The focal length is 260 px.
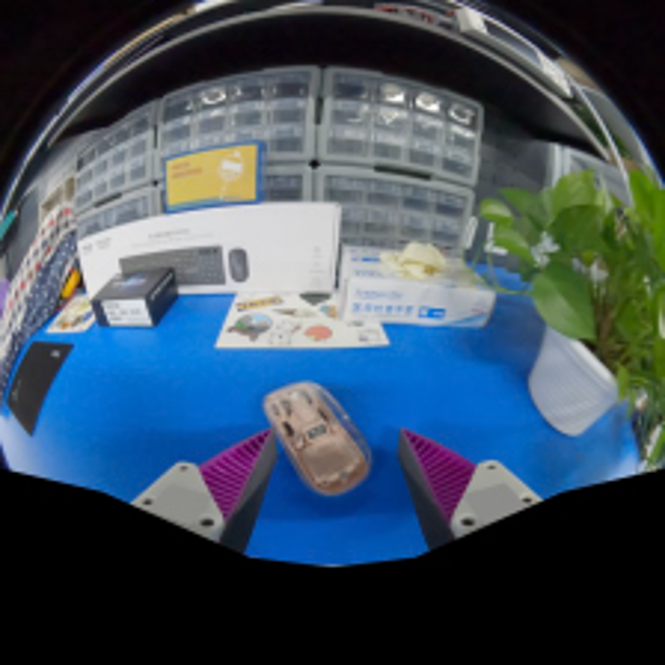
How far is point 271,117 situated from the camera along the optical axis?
0.940 feet

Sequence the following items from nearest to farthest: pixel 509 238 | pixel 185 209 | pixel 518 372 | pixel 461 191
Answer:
pixel 509 238 → pixel 518 372 → pixel 185 209 → pixel 461 191

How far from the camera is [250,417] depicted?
218 millimetres

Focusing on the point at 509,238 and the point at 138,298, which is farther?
the point at 138,298

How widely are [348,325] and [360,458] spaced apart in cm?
19.1

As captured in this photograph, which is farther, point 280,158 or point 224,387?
point 280,158

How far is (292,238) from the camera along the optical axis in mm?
350

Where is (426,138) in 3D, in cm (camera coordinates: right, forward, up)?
(15.2, 31.5, 31.7)

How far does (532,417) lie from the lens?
220mm

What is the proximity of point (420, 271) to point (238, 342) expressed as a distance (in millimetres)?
247

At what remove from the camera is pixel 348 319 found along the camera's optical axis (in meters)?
0.344

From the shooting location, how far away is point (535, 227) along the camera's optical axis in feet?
0.655

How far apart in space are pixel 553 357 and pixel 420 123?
1.289ft

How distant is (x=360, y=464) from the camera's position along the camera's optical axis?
179 mm

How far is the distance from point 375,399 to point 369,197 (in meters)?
0.314

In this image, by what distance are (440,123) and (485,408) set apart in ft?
1.421

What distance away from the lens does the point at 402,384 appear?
0.862ft

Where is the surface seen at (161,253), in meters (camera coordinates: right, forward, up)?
(-0.277, 0.339, 0.126)

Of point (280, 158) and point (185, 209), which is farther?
point (280, 158)

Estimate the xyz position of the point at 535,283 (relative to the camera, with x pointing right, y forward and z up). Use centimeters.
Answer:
(16.0, 15.5, 3.8)

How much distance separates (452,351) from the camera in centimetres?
31.0

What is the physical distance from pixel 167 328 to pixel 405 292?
1.083ft

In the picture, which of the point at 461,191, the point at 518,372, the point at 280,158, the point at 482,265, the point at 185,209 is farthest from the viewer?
the point at 482,265
